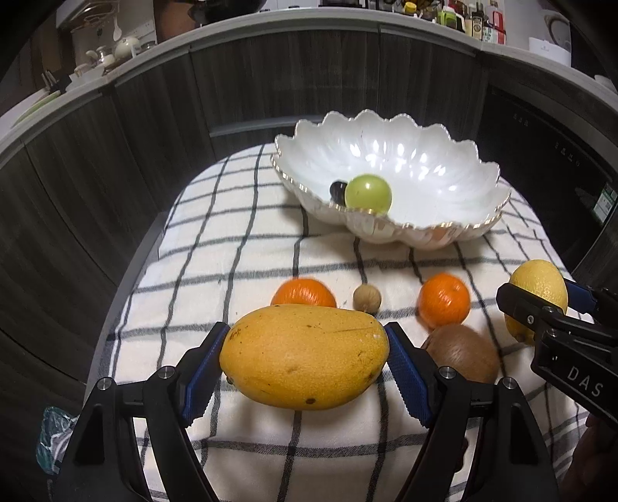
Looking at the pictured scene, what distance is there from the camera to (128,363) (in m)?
0.157

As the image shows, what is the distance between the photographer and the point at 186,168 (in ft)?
2.692

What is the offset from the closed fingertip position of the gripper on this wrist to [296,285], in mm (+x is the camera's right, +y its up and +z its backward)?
(-7, 19, -31)

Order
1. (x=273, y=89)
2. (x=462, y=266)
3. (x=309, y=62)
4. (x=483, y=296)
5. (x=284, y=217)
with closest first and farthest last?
(x=483, y=296), (x=462, y=266), (x=284, y=217), (x=309, y=62), (x=273, y=89)

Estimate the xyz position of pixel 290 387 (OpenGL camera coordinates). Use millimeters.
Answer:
(-6, -47, -80)

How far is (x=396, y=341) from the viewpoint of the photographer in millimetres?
96

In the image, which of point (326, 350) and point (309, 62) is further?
point (309, 62)

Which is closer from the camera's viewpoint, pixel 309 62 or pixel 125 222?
pixel 309 62

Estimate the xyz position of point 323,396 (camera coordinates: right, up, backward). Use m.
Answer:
(0.007, -0.051, -0.080)

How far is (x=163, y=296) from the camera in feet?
0.671

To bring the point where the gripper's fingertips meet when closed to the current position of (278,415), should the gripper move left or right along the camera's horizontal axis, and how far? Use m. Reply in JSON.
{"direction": "left", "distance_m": 0.018}

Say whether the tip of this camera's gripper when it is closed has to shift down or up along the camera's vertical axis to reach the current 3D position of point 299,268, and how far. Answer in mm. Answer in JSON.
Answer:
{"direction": "up", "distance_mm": 28}

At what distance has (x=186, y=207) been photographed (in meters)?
0.301

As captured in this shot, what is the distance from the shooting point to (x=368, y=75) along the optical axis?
0.556 metres

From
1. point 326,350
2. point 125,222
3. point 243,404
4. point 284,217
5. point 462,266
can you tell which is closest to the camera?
point 326,350

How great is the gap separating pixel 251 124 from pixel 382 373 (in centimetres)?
81.9

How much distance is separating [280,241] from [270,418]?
0.167m

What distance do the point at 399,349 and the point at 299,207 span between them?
22.1 cm

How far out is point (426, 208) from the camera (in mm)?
259

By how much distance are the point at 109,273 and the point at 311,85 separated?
38.06 inches

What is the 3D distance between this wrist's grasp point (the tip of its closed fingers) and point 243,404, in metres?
0.080

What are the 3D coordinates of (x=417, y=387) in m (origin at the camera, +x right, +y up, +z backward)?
(0.040, -0.045, -0.070)

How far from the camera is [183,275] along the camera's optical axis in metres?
0.220

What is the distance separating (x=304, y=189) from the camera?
18.5 cm

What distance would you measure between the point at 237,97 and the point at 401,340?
827mm

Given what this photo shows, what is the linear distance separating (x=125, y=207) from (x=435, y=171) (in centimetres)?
103.9

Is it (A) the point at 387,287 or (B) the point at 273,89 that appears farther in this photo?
(B) the point at 273,89
